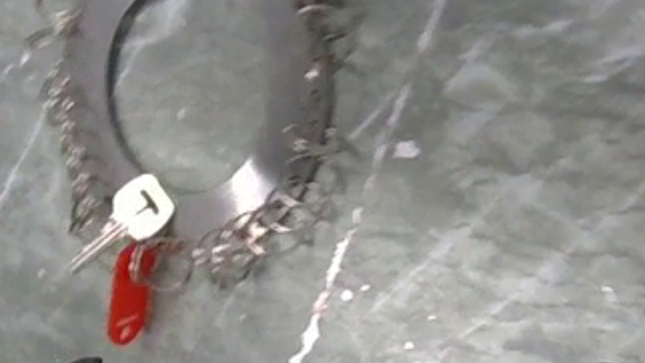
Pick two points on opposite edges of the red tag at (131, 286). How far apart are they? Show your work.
Real span ≈ 4.6 cm
Edge pixels: (125, 344), (136, 245)
Apparent span = √((136 − 125)² + (344 − 245)²) = 100 px
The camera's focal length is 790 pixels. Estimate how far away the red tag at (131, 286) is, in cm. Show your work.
Depth = focal length × real span / apparent span = 790 × 4.6 / 100 = 36.3 cm
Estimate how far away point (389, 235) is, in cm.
29.0
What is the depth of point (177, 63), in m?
0.326
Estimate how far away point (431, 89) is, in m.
0.274
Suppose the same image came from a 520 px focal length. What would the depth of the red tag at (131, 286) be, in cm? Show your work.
Depth = focal length × real span / apparent span = 520 × 4.6 / 100 = 23.9 cm
